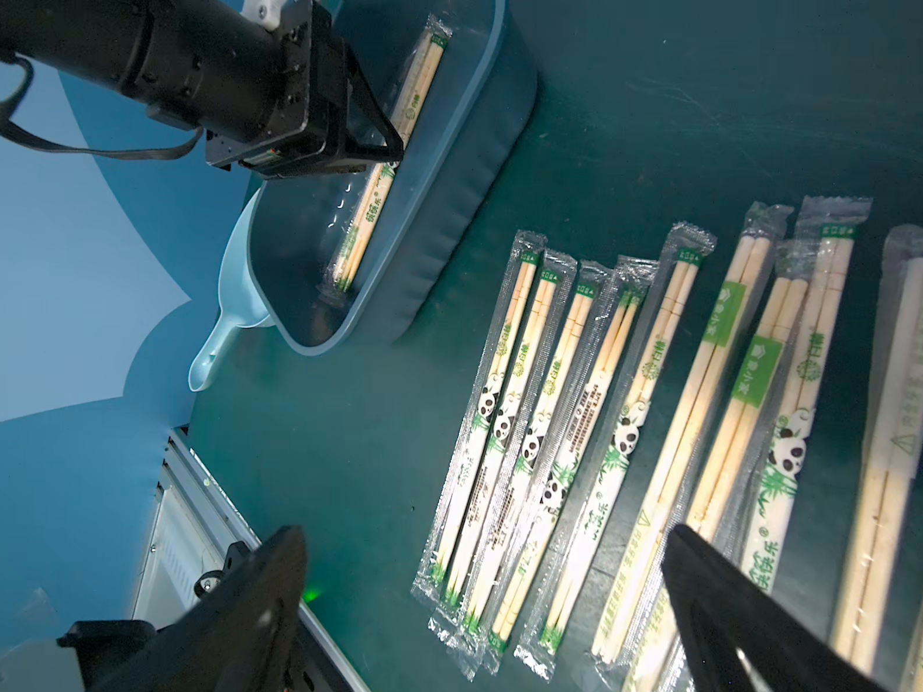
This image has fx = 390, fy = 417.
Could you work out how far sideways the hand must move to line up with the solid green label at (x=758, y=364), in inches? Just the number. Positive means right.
5
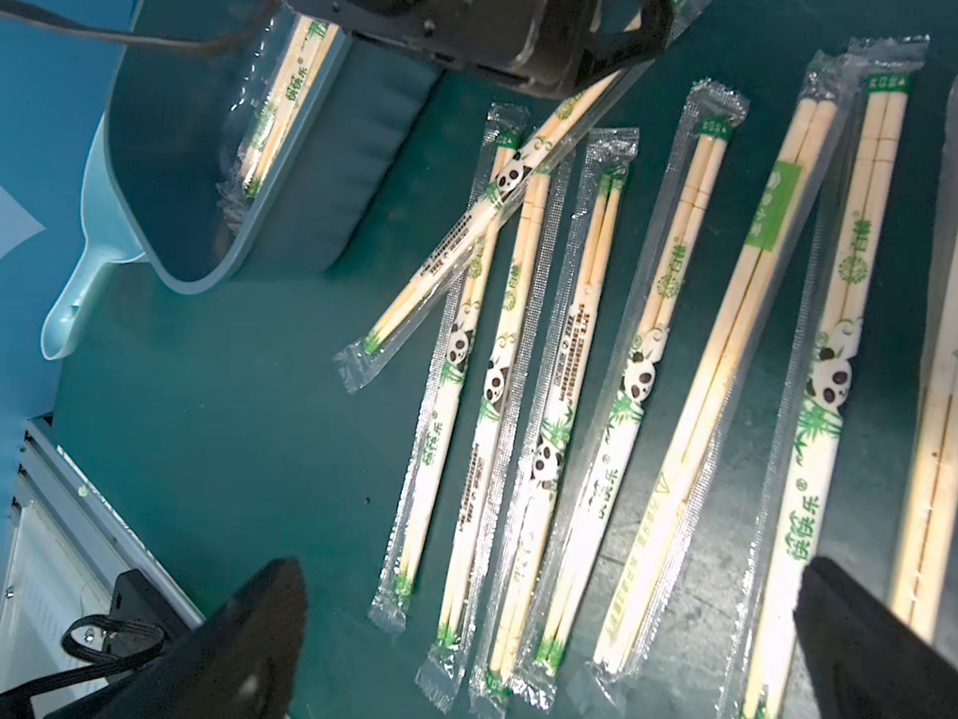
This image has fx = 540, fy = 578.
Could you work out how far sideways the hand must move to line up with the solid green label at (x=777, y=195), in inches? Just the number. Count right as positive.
3
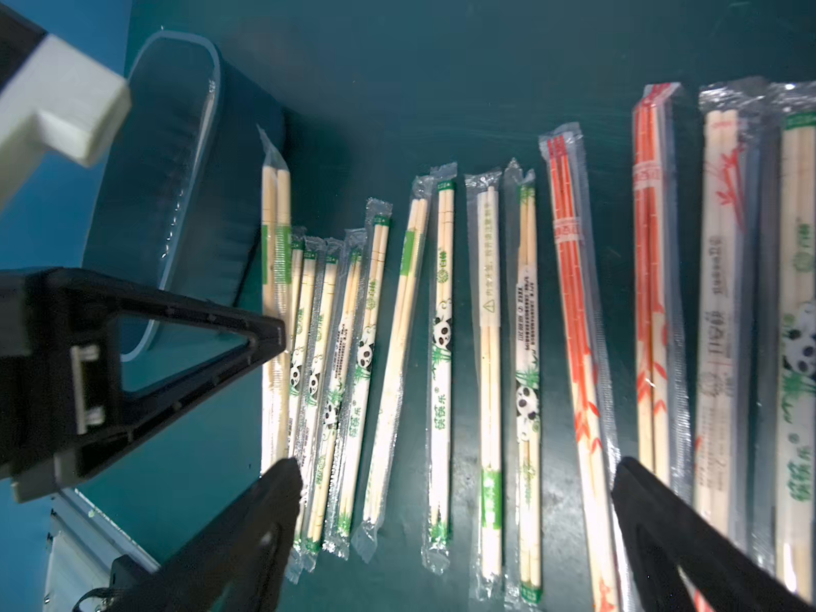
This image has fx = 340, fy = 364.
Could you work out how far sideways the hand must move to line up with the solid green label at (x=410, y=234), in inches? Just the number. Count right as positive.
-1
